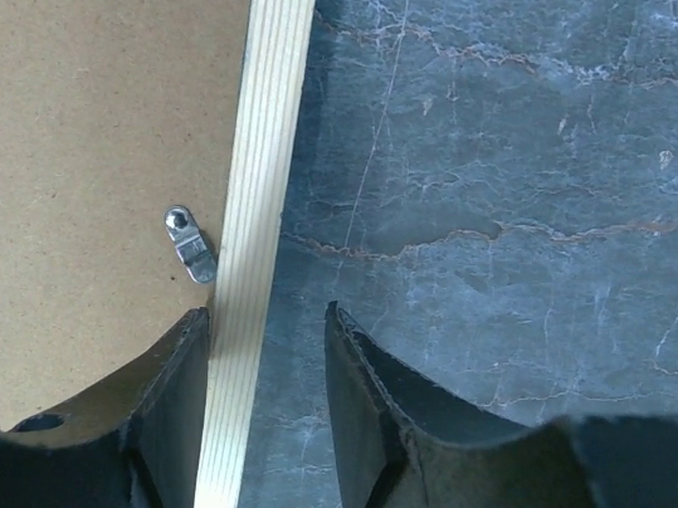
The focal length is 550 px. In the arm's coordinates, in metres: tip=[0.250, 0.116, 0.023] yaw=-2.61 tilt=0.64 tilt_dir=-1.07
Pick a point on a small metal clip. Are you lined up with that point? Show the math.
Small metal clip: pixel (191, 249)
Spot straight below the gripper: (266, 311)
Offset right in the image ~ -0.021 m
Offset up in the image ~ 0.018 m
Image right, in the arm's axes = (cos(yaw), sin(yaw)) = (cos(-2.61), sin(-2.61)) = (-0.862, -0.507)
Image up, in the arm's axes = (-sin(yaw), cos(yaw)) = (0.507, -0.862)
Move = offset right * image right + offset up * image up = -0.021 * (-0.862, -0.507) + 0.018 * (0.507, -0.862) = (0.027, -0.005) m
Goal = tip + move = (0.250, 0.116) + (0.027, -0.005) = (0.277, 0.111) m
Distance to move = sqrt(0.027**2 + (-0.005)**2) = 0.027 m
Lined up (within 0.02 m)? 0.027 >= 0.02, so no
